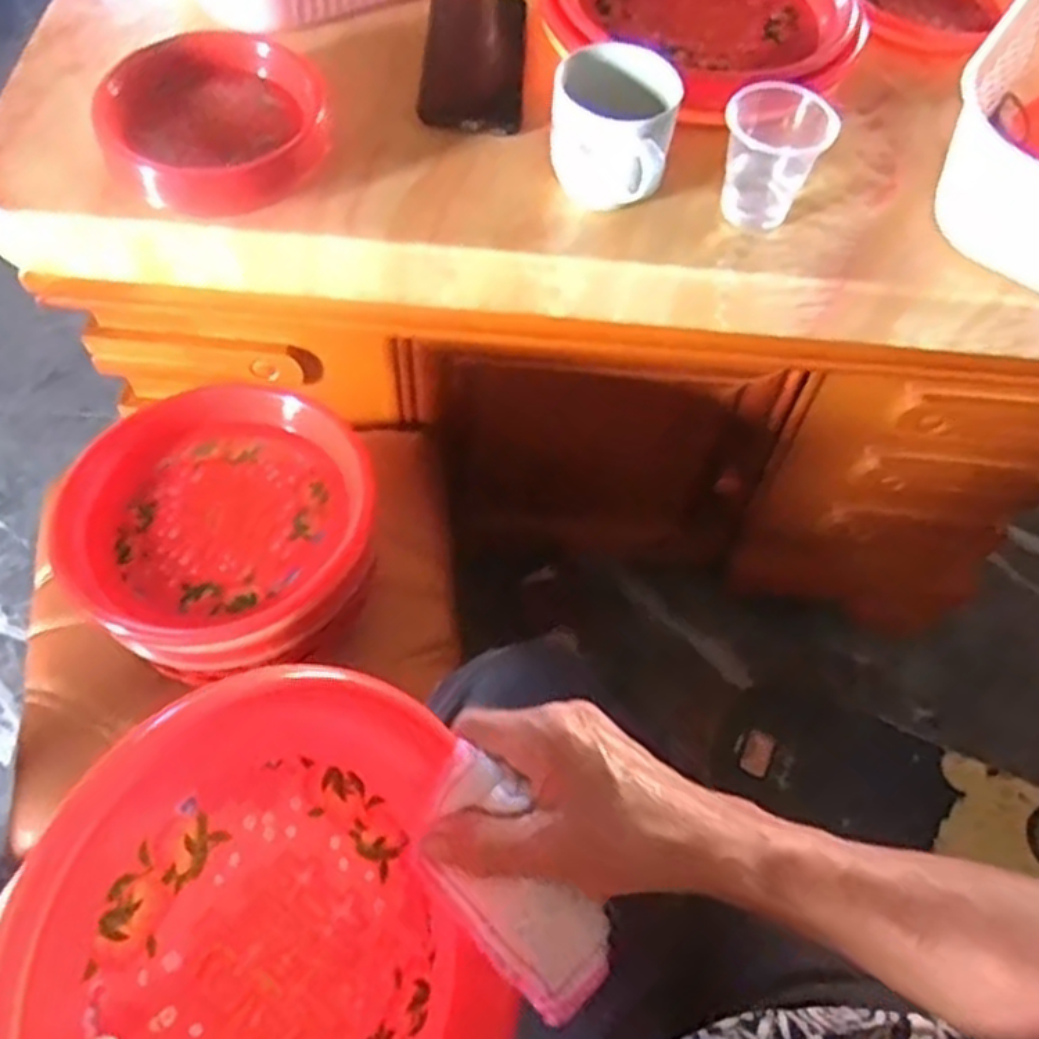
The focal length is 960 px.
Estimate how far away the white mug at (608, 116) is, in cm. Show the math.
Edge pixels: (614, 42), (614, 210)
True size: about 10.8 cm
Size in the image = 210 - 42 = 168 px
Distance from the camera = focal length * true size / size in the image = 960 * 10.8 / 168 = 61.7 cm
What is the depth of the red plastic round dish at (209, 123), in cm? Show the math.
Edge pixels: (91, 122), (329, 122)
True size: about 15.5 cm
Size in the image = 329 - 91 = 238 px
Distance from the camera = focal length * true size / size in the image = 960 * 15.5 / 238 = 62.5 cm
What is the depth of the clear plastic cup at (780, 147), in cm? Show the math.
Edge pixels: (770, 81), (770, 231)
True size: about 9.7 cm
Size in the image = 231 - 81 = 150 px
Distance from the camera = focal length * true size / size in the image = 960 * 9.7 / 150 = 62.1 cm
